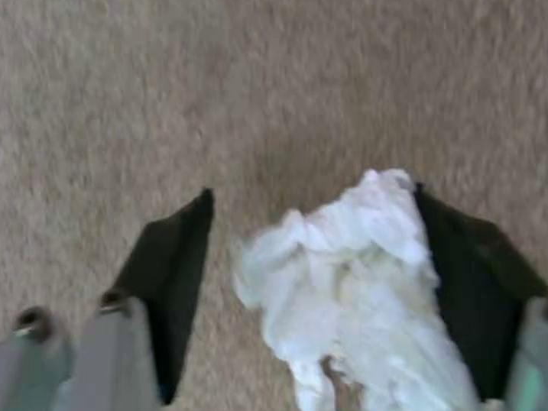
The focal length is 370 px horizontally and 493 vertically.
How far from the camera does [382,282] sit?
11.7 cm

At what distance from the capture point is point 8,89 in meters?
0.209

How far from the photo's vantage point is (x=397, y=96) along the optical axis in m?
0.123

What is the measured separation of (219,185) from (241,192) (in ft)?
0.036

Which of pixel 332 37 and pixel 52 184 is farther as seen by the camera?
pixel 52 184

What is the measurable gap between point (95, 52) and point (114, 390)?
0.153 metres

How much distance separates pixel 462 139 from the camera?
0.376ft

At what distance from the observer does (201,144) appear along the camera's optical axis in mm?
159

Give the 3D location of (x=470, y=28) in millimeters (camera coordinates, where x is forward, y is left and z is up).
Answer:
(112, -60, 40)

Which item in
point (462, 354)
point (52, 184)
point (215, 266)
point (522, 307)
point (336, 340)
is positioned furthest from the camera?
point (52, 184)

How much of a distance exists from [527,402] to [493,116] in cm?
6.2

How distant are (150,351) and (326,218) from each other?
6.4 centimetres

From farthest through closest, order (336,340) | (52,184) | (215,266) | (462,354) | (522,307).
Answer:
(52,184), (215,266), (336,340), (462,354), (522,307)

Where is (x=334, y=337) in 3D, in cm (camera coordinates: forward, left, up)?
(12.1, -2.0, -3.3)

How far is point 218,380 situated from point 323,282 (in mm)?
66

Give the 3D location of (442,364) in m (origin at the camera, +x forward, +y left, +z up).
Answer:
(0.106, -0.049, -0.035)

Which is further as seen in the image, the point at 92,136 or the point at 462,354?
the point at 92,136

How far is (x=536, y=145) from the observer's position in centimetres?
10.4

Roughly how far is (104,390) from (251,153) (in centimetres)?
9.6

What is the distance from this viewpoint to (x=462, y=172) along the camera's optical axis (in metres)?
0.115

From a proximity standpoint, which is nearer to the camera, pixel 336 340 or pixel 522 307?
pixel 522 307

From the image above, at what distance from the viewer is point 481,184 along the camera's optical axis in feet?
0.368

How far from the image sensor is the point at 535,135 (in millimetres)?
105
